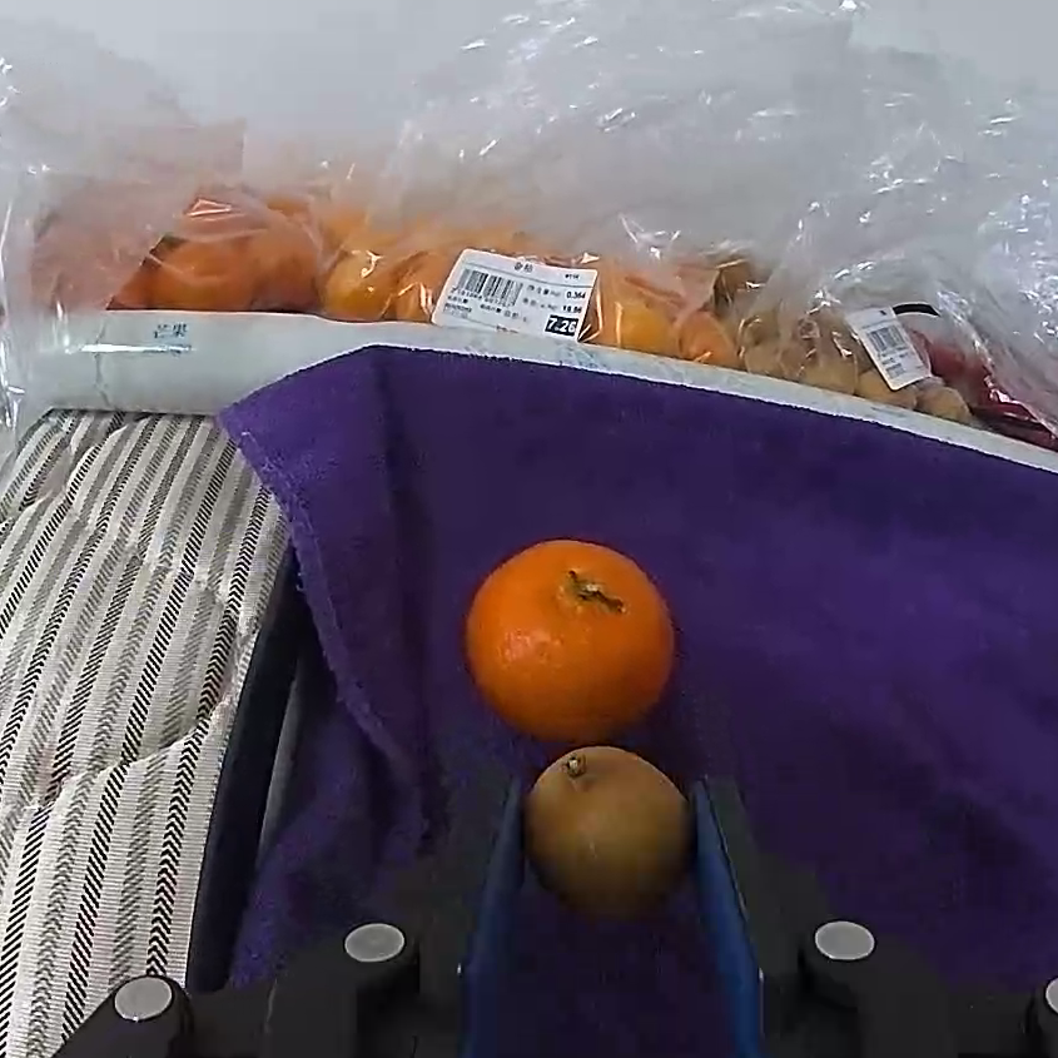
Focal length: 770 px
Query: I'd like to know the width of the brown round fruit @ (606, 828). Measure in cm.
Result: 2.6 cm, roughly.
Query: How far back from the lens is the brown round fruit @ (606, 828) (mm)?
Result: I'd say 106 mm.
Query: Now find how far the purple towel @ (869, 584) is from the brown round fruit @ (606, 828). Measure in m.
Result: Somewhere around 0.146 m.
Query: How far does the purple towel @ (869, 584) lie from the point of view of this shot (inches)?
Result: Around 8.8 in.
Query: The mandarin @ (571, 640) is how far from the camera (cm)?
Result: Approximately 14.4 cm.
